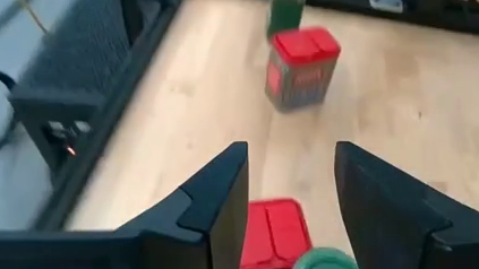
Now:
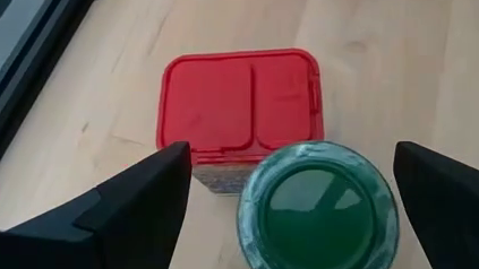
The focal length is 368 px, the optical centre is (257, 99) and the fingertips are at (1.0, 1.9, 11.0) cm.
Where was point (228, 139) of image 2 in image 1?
[259, 256]
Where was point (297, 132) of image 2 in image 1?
[299, 248]
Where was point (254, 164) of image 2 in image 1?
out of view
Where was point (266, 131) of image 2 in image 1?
[281, 249]
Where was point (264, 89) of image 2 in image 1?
[275, 224]
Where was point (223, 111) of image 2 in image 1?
[253, 239]
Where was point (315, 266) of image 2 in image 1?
out of view
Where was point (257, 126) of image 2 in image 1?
[275, 246]
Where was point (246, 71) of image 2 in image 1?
[263, 213]
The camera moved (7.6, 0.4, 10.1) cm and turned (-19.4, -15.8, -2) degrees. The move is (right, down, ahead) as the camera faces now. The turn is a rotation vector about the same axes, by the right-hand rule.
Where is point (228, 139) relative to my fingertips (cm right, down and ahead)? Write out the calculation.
Match in image 1: (259, 256)
Lens distortion: small
Corrected for the turn = (259, 256) rotated by (19.4, 15.8, 2) degrees = (357, 127)
Disparity in x = 357 - 228 = 129 px
Pixels from centre = 357 - 257 = 100 px
Depth = (focal length * move right - pixels from centre * move ahead) / disparity = (368 * 7.6 - 100 * 10.1) / 129 = (2796.8 - 1010) / 129 = 1786.8 / 129 = 13.9 cm
Right of the camera = (x - centre x) * depth / focal length = (228 - 257) * 13.9 / 368 = -1.1 cm
Down from the camera = (y - centre y) * depth / focal length = (139 - 99) * 13.9 / 368 = 1.5 cm
From the fingertips = (right, down, depth) - fingertips = (-1.1, 1.5, 13.9) - (1.0, 1.9, 11.0) = (-2.1, -0.4, 2.9) cm
If I closed now, would that point be between the fingertips? no
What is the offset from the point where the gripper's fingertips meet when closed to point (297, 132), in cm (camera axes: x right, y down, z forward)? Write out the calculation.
Match in image 1: (299, 248)
Lens distortion: small
Corrected for the turn = (299, 248) rotated by (19.4, 15.8, 2) degrees = (398, 124)
Disparity in x = 398 - 297 = 101 px
Pixels from centre = 398 - 257 = 141 px
Depth = (focal length * move right - pixels from centre * move ahead) / disparity = (368 * 7.6 - 141 * 10.1) / 101 = (2796.8 - 1424.1) / 101 = 1372.7 / 101 = 13.6 cm
Right of the camera = (x - centre x) * depth / focal length = (297 - 257) * 13.6 / 368 = 1.5 cm
Down from the camera = (y - centre y) * depth / focal length = (132 - 99) * 13.6 / 368 = 1.2 cm
From the fingertips = (right, down, depth) - fingertips = (1.5, 1.2, 13.6) - (1.0, 1.9, 11.0) = (0.5, -0.7, 2.6) cm
If I closed now, would that point be between the fingertips? no
